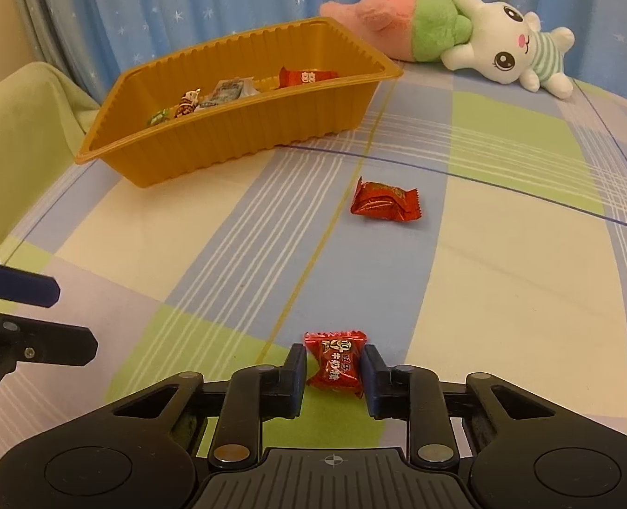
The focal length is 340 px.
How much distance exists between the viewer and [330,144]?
0.298 m

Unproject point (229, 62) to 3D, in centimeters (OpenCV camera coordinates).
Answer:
(-10.6, -23.4, 37.1)

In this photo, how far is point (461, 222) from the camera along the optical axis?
22.6cm

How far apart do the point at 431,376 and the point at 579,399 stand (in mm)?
131

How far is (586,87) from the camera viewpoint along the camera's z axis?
1.324 ft

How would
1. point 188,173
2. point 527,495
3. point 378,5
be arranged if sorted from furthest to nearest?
point 378,5
point 188,173
point 527,495

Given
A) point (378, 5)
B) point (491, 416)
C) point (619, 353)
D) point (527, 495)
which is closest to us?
point (527, 495)

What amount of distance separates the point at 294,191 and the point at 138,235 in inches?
5.02

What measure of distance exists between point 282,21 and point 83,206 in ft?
2.009

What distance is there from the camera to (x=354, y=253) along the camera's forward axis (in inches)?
8.57

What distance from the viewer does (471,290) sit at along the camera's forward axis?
19.1 centimetres

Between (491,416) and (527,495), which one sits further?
(491,416)

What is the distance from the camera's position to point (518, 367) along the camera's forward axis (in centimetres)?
15.6

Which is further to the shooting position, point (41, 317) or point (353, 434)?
point (41, 317)

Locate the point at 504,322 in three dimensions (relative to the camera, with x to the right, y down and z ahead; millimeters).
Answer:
(109, 38, 175)

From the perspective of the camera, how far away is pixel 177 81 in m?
0.369

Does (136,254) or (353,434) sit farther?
(136,254)

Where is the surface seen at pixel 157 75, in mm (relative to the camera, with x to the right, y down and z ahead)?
(-194, -221, 356)

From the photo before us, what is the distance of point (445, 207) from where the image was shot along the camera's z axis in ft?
0.777

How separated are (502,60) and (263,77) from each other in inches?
12.03

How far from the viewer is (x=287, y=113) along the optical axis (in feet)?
0.859

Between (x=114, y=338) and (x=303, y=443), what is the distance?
5.35 inches

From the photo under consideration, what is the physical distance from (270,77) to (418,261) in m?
0.316
